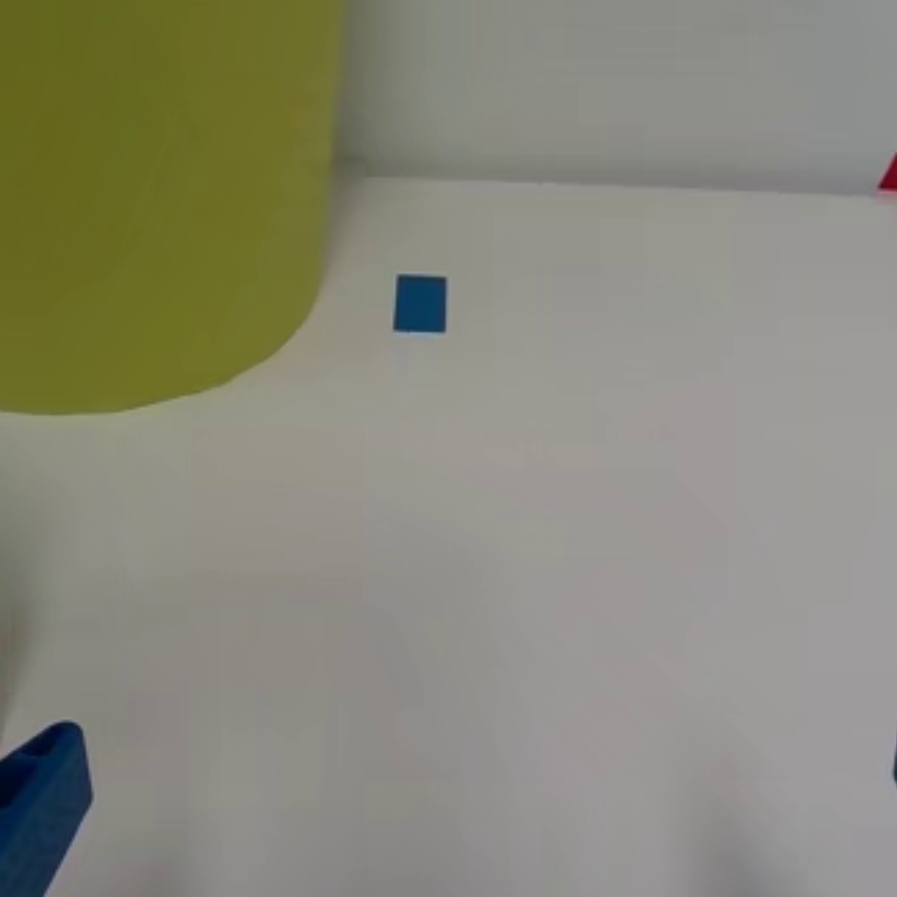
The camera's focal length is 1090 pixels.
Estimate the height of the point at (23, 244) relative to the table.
roughly 2.4 inches
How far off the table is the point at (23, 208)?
roughly 2.9 inches
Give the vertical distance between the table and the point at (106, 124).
roughly 3.8 inches
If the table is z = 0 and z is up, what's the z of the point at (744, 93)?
roughly 1.7 inches
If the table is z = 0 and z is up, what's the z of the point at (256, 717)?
roughly 0.0 inches
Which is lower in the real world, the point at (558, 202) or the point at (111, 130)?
the point at (558, 202)
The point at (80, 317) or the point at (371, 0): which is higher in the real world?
the point at (371, 0)
